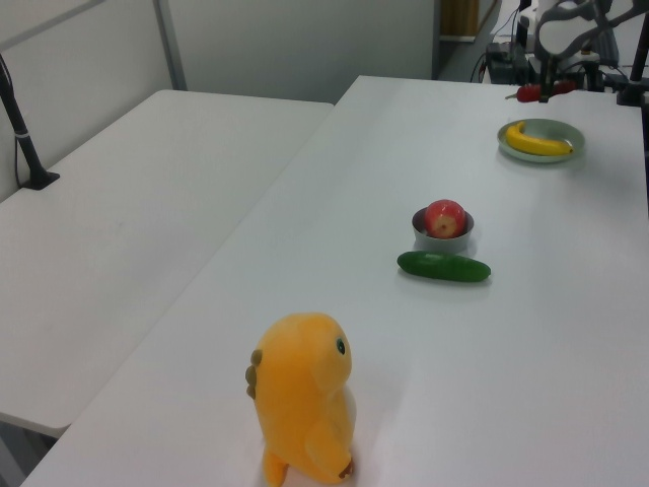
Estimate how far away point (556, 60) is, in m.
1.39
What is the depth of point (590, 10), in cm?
112.0
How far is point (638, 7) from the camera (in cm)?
105.4
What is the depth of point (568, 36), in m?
1.18
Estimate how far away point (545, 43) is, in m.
1.23
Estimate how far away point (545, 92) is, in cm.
145.5
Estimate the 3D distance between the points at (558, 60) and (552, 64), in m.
0.01
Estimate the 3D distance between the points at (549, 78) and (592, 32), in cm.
26.8
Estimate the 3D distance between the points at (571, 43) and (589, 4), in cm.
8.4
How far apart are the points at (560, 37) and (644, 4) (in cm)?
17.0
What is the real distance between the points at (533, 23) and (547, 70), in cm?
11.7
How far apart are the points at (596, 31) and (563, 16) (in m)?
0.07
